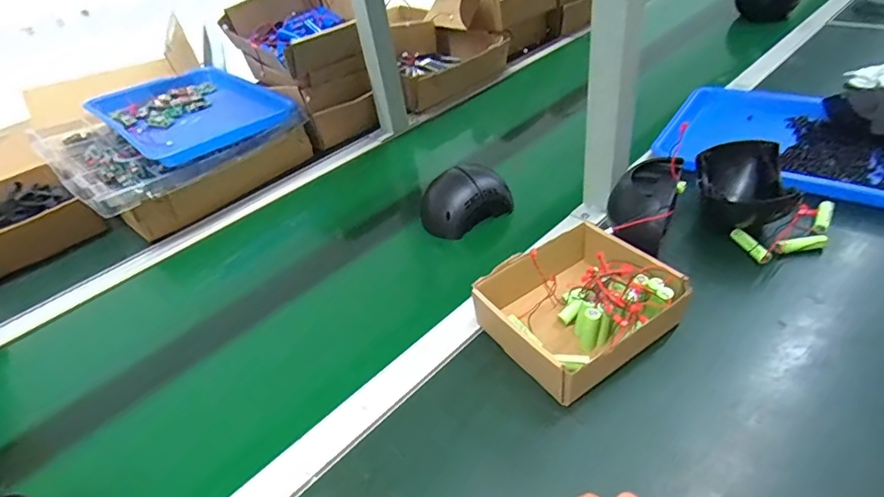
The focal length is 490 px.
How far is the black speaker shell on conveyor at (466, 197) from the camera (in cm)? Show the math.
Edge pixels: (421, 223), (504, 180)
True size ≈ 12.9 cm
Size in pixels = √((504 − 421)² + (223 − 180)²) = 93 px
Distance from the camera = focal length × true size ÷ size in pixels = 490 × 12.9 ÷ 93 = 68.0 cm
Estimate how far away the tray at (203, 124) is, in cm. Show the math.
Edge pixels: (84, 103), (298, 109)
True size ≈ 37.9 cm
Size in pixels = √((298 − 84)² + (109 − 103)²) = 214 px
Distance from the camera = focal length × true size ÷ size in pixels = 490 × 37.9 ÷ 214 = 86.8 cm
